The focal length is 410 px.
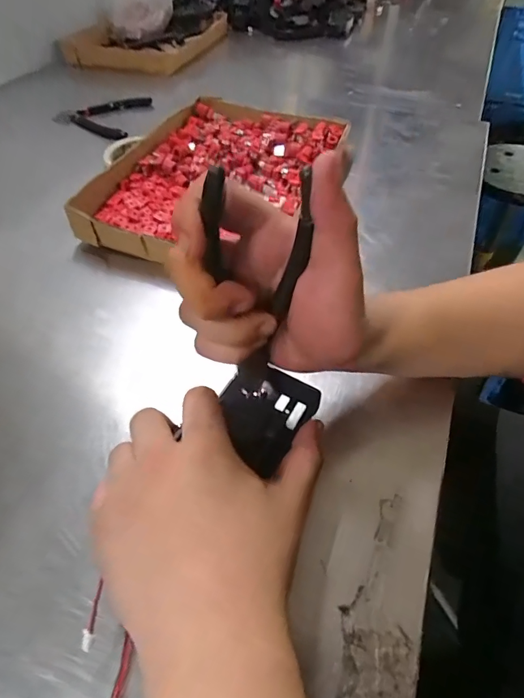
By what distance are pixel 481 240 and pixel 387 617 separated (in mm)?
1716

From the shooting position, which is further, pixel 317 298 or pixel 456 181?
pixel 456 181

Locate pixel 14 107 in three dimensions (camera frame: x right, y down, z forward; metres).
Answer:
(-0.424, -0.413, 0.708)

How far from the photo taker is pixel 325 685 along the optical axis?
210 mm

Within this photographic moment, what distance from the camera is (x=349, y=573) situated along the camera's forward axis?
0.796ft

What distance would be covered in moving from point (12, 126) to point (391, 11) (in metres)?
1.156

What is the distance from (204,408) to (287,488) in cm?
6.5

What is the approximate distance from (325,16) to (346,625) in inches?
47.27

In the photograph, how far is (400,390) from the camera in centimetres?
30.9

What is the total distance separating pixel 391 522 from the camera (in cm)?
26.3

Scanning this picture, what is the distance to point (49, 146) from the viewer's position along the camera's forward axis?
0.752 m

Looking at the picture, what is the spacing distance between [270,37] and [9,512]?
1.082 metres

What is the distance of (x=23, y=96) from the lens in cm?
71.9

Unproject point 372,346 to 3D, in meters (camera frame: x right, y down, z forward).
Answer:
(0.066, -0.002, 0.246)

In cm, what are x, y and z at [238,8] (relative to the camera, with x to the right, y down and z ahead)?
(-5.4, -78.7, 95.6)

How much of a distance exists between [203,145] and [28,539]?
2.062 feet

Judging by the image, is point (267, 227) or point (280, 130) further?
point (280, 130)

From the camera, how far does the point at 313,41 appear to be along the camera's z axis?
3.055 ft

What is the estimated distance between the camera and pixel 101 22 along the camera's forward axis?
88.4 centimetres

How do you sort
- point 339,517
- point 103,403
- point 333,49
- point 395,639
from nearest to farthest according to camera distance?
point 395,639, point 339,517, point 103,403, point 333,49

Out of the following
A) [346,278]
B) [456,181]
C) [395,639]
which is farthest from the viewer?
[456,181]

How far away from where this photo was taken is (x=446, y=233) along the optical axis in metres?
0.450
